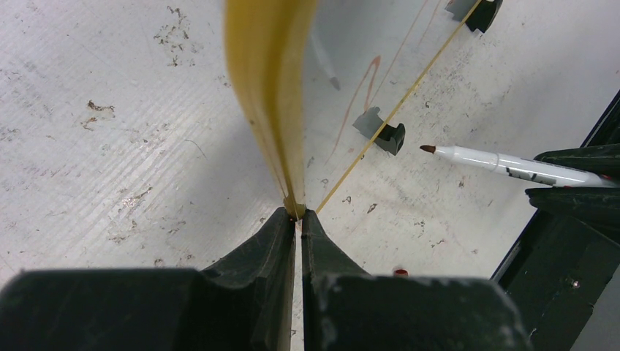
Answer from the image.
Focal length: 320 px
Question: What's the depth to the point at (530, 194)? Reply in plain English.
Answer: Approximately 15.8 cm.

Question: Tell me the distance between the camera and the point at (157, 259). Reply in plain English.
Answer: 21.4 cm or so.

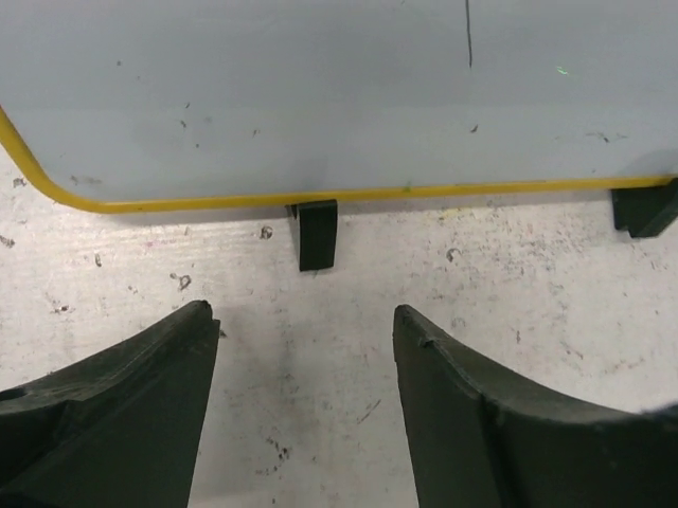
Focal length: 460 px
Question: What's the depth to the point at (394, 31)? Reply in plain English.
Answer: Approximately 10.6 cm.

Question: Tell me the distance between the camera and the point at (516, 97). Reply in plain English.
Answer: 13.2 cm or so.

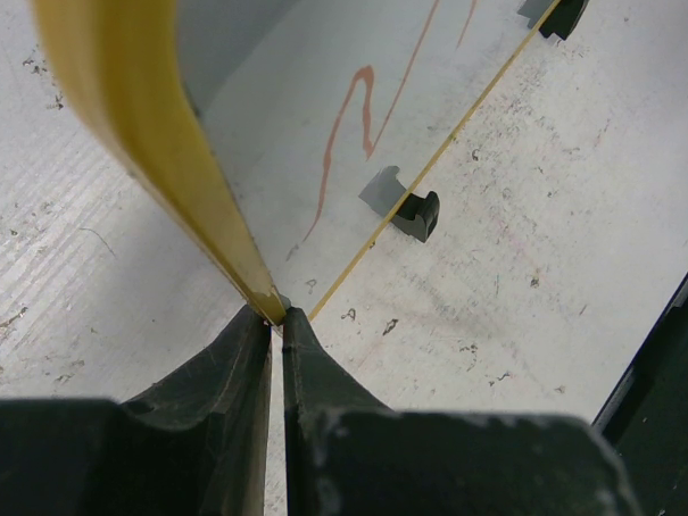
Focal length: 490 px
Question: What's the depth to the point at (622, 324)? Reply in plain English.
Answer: Approximately 32.6 cm.

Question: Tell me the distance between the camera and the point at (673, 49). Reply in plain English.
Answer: 33.0 cm or so.

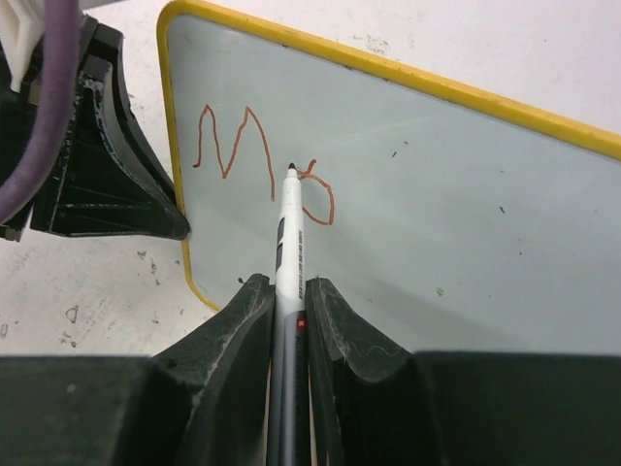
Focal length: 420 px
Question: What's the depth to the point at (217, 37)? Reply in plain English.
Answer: Approximately 17.4 cm.

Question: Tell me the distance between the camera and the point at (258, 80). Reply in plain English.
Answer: 17.9 cm or so.

